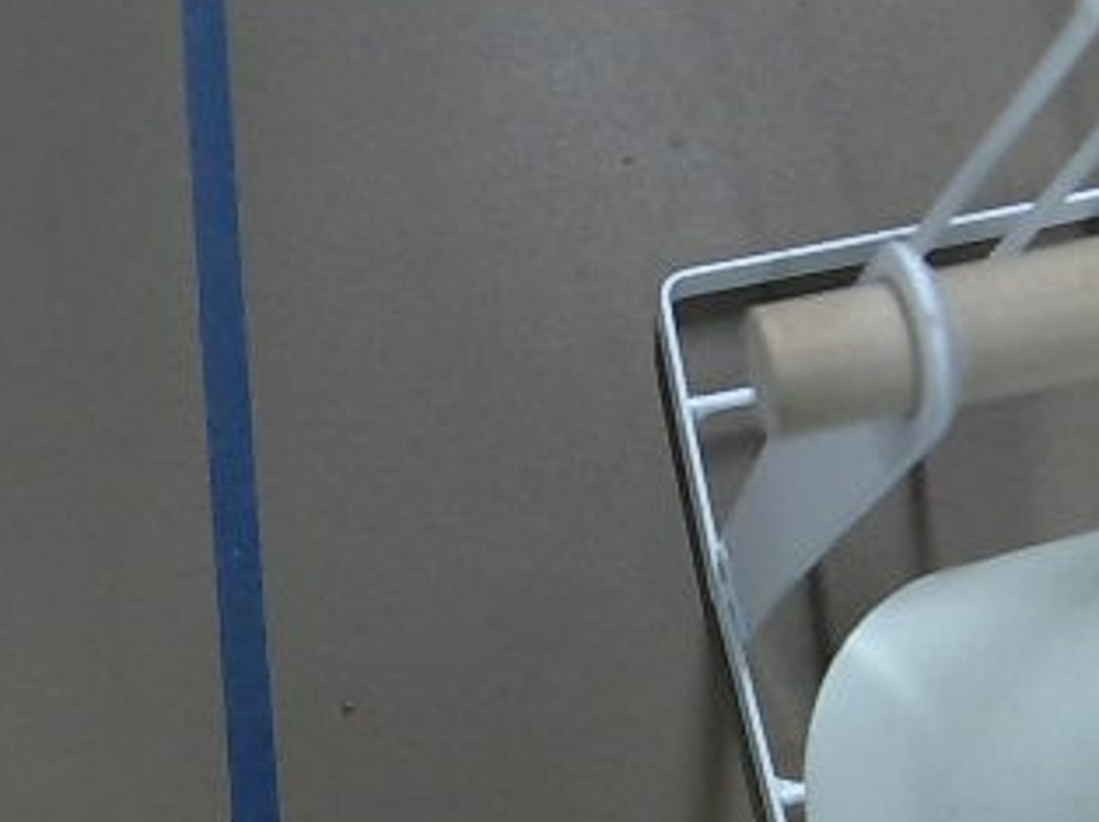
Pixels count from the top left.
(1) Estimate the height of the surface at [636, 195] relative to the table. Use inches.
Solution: 0.0 in
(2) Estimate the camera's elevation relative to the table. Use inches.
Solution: 12.9 in
